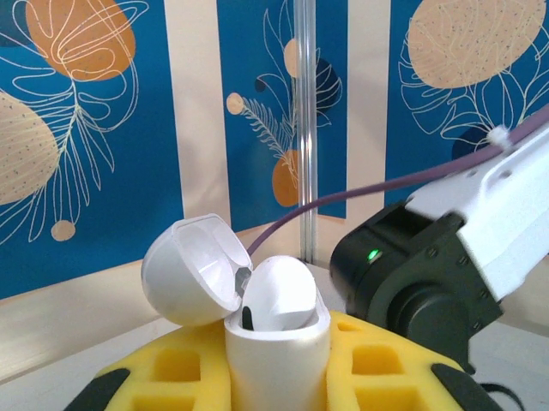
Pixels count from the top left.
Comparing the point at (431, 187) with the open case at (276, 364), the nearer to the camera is the open case at (276, 364).
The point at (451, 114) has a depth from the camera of 0.700 metres.
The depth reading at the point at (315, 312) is 0.067 metres.
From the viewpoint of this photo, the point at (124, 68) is 0.605 metres away.
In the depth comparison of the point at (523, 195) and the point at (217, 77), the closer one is the point at (523, 195).
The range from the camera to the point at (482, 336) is 0.588 metres.
